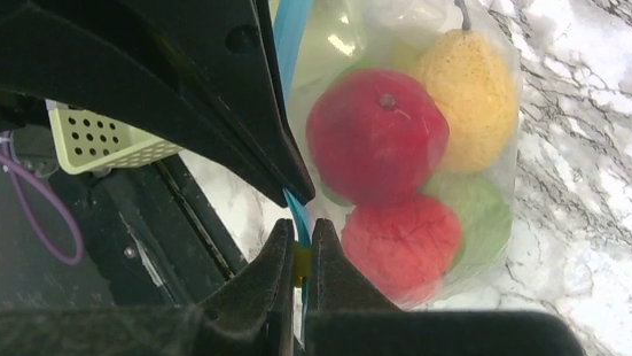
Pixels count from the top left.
Operator: Compute the distance along the gripper's forward axis from the finger tips to the red fruit @ (376, 130).
Robot: 6.9 centimeters
Operator: In this picture, the red fruit @ (376, 130) is left of the gripper or right?
Robot: right
Operator: Please say distance from gripper finger tip until the yellow pear @ (463, 72).
Robot: 14.7 centimeters
